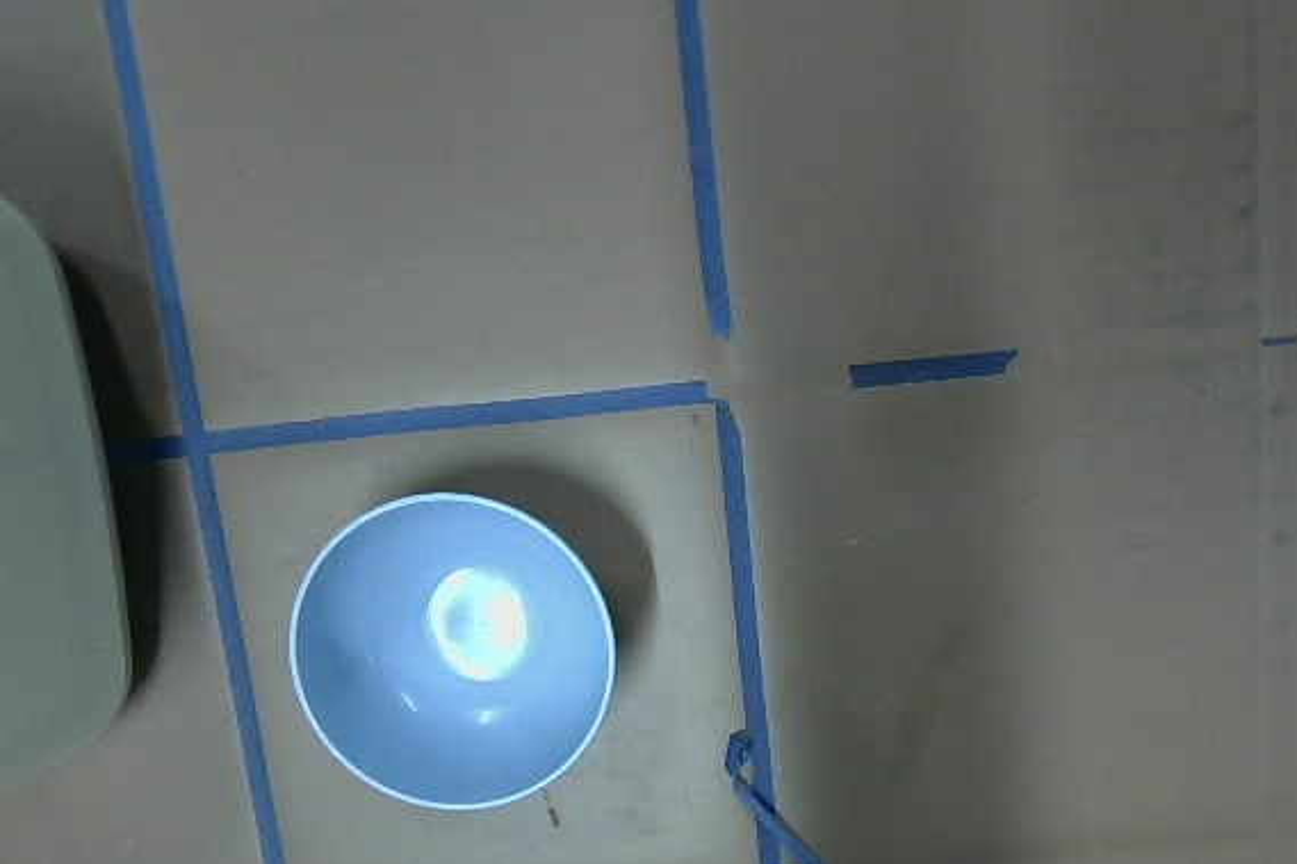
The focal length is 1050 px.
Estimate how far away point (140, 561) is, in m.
0.491
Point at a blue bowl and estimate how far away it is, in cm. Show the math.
Position in the image: (447, 628)
Endpoints: (336, 536), (567, 766)
Size in the image = sqrt((567 - 336)**2 + (766 - 536)**2) = 326 px
Physical size ~ 13.8 cm
Depth = focal length * physical size / size in the image = 1050 * 13.8 / 326 = 44.4 cm
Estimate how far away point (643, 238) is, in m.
0.461
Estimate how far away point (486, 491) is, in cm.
48.6
